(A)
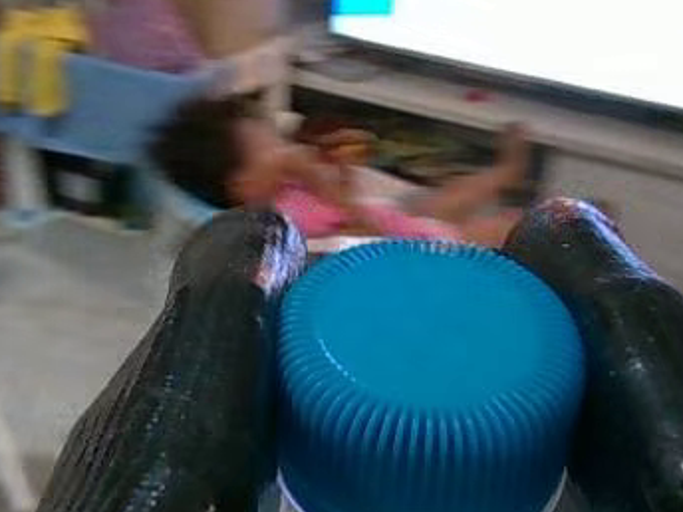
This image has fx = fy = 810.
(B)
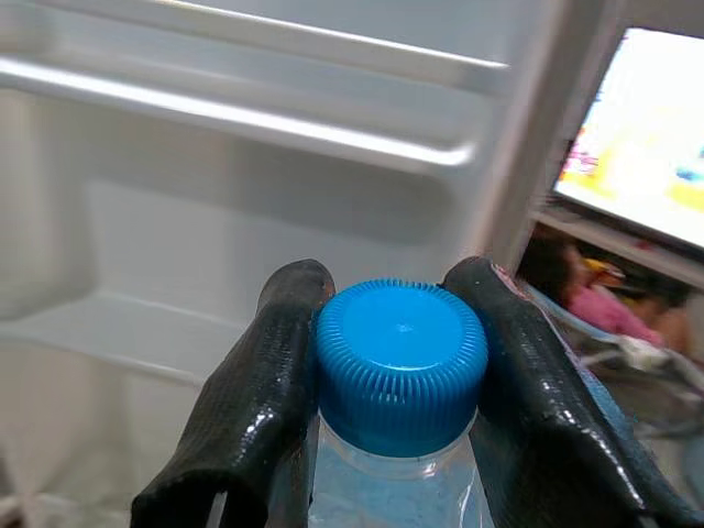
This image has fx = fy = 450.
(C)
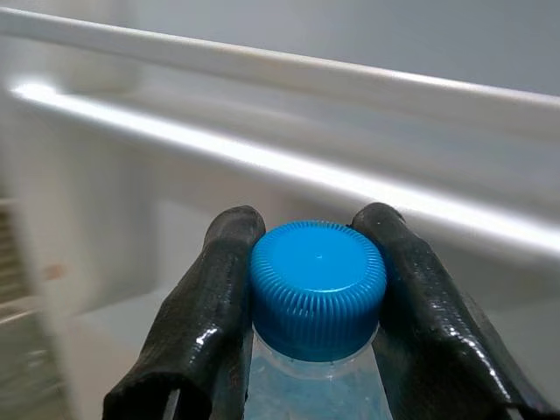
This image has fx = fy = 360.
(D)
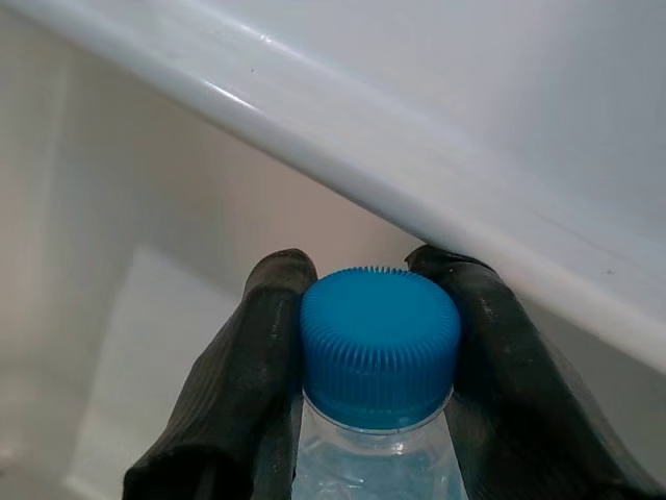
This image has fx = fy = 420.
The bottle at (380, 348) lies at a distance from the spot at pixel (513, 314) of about 0.023 metres.
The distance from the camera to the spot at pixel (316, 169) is 0.081 metres.
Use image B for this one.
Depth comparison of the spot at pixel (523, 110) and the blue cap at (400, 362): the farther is the spot at pixel (523, 110).
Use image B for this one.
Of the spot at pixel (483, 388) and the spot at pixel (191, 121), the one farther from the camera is the spot at pixel (191, 121).
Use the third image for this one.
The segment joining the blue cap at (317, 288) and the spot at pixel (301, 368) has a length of 0.023 metres.
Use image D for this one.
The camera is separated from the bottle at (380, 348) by 0.067 metres.
